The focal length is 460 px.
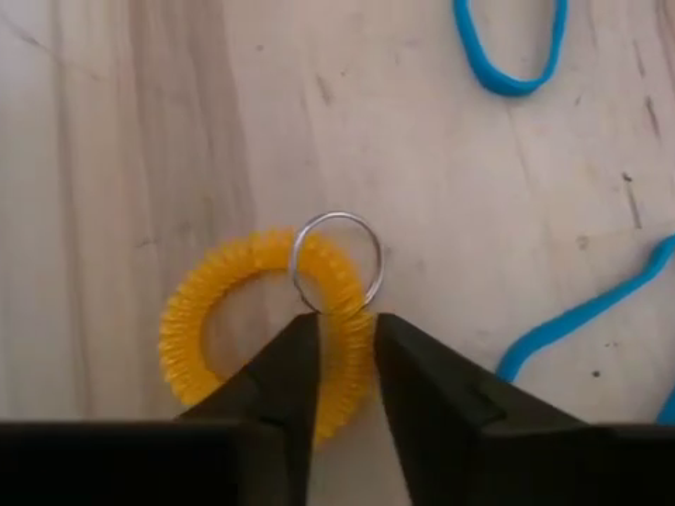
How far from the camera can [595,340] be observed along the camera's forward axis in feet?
0.35

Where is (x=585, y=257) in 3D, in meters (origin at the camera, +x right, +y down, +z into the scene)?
(0.057, 0.001, 0.108)

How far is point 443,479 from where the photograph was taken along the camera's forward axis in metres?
0.07

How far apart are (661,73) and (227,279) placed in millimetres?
114

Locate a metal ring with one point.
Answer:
[338,260]

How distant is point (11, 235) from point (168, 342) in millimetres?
57

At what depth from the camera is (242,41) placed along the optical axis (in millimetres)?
120

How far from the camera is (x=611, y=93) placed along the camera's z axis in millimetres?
113

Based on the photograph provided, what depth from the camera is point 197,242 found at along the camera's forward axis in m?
0.11

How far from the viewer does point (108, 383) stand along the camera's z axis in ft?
0.36

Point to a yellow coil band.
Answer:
(256, 331)

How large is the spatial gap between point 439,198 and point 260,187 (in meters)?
0.04

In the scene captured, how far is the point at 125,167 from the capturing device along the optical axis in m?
0.12

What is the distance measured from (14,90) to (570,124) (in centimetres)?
14.7

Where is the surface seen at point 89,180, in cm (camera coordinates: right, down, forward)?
(-6.6, -1.9, 11.7)

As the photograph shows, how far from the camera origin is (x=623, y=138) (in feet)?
0.37

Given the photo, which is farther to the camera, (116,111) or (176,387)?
(116,111)
